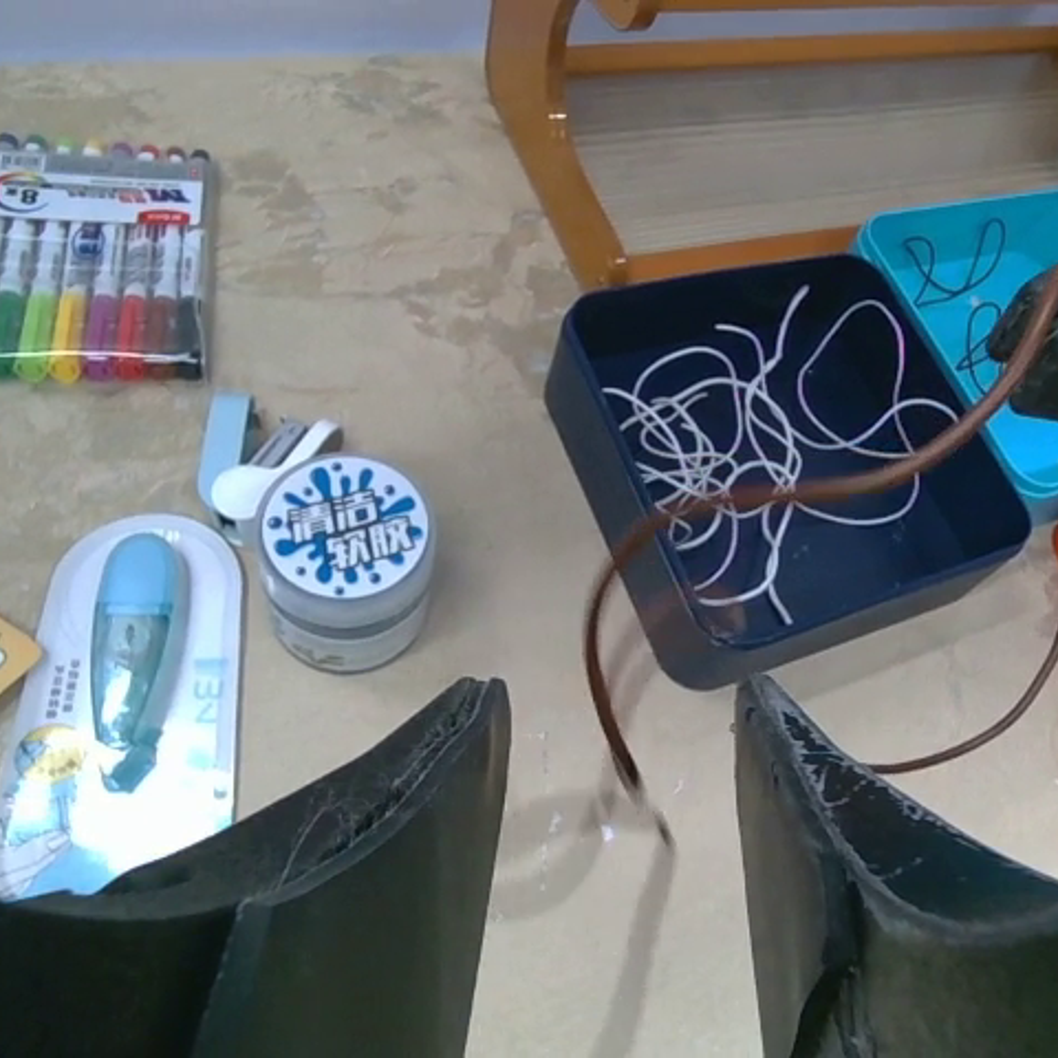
The longest side of the round tin at (347, 527) is approximately 8 centimetres.
Between the wooden rack at (1041, 65) and the marker pack at (87, 281), the object deeper in the scene is the wooden rack.
In reality, the round tin at (347, 527) is 6 centimetres wide.
The round tin at (347, 527) sits 35 centimetres from the camera.
